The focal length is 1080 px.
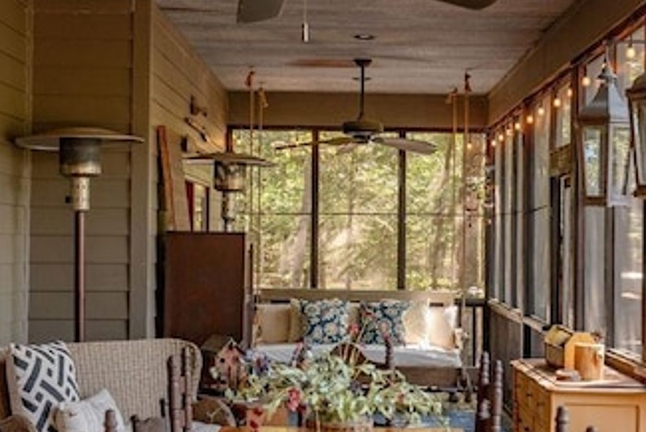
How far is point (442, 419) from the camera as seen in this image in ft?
10.6

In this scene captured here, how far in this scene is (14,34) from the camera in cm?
645

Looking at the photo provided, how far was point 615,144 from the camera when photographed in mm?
4195

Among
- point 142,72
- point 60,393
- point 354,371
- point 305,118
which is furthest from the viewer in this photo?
point 305,118

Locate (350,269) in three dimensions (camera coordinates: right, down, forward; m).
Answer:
(0.30, 0.58, 11.54)

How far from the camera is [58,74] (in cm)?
667

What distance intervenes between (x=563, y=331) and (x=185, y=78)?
3.82 meters

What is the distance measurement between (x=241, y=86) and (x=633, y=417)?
22.8 ft

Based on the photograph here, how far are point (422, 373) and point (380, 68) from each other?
2.76 m

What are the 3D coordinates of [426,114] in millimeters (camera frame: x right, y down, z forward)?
(1111, -1087, 11546)

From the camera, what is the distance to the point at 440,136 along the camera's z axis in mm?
11693

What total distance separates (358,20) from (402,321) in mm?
3665

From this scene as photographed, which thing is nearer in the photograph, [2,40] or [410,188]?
[2,40]

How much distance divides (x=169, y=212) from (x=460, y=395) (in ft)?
11.7

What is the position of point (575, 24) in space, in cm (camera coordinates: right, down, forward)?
(161, -121, 682)

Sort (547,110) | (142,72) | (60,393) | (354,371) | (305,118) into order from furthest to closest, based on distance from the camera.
(305,118) > (547,110) > (142,72) > (60,393) > (354,371)

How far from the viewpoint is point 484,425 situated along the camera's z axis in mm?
4132

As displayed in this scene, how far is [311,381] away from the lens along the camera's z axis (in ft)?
10.3

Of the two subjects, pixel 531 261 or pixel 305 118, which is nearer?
pixel 531 261

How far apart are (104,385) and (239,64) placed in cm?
421

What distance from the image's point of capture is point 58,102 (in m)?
6.66

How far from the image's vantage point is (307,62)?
9.56 meters
